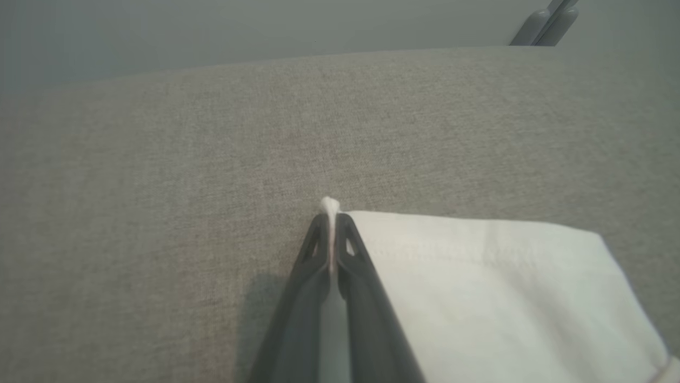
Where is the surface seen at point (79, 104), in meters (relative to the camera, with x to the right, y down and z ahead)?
(-0.124, -0.042, 0.122)

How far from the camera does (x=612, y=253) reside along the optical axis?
0.11 metres

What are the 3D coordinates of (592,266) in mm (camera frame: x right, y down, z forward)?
(107, 32, 108)

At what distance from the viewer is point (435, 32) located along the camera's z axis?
469 millimetres

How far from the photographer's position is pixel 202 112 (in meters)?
0.12

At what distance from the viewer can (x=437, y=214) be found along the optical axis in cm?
11.0

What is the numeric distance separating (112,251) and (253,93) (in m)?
0.09

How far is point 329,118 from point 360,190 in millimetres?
44

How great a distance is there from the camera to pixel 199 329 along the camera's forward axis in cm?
7.9

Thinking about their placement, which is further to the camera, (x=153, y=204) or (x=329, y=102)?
(x=329, y=102)

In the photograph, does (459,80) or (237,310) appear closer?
(237,310)

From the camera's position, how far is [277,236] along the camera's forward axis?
97 millimetres

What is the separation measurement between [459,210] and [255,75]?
126 mm

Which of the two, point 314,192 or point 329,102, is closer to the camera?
point 314,192

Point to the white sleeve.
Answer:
[506,288]

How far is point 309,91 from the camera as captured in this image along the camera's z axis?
144mm

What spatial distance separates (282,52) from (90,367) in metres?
0.45

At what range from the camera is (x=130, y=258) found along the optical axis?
87 mm
